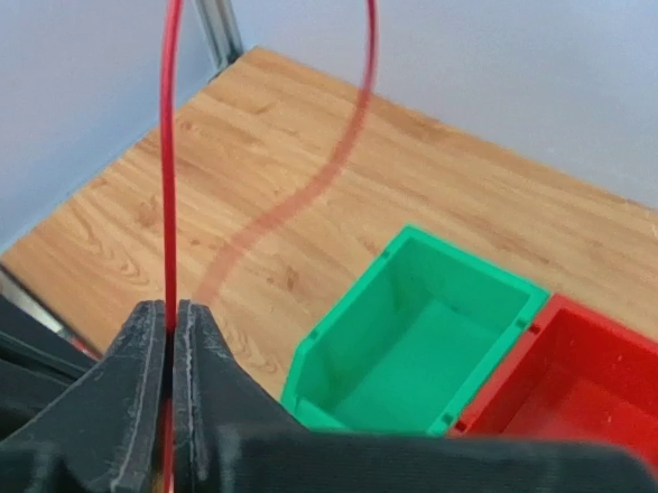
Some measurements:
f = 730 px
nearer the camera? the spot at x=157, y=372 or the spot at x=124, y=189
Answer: Should be the spot at x=157, y=372.
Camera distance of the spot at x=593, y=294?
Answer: That's 64.1 cm.
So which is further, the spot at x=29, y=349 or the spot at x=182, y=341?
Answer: The spot at x=29, y=349 is farther.
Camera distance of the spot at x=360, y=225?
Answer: I'd estimate 71.6 cm.
